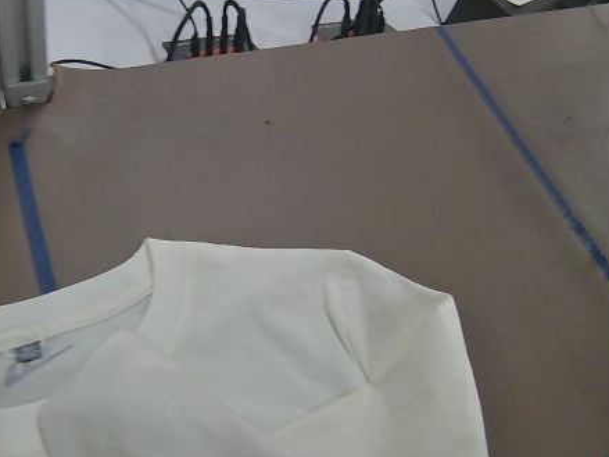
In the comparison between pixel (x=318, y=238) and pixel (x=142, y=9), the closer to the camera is pixel (x=318, y=238).
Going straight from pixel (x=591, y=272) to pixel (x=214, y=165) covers 0.300 m.
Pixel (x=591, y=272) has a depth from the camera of 0.507 m.
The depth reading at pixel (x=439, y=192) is 0.512 m.
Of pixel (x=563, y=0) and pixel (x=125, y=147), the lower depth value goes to pixel (x=125, y=147).
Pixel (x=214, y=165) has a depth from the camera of 0.469 m.
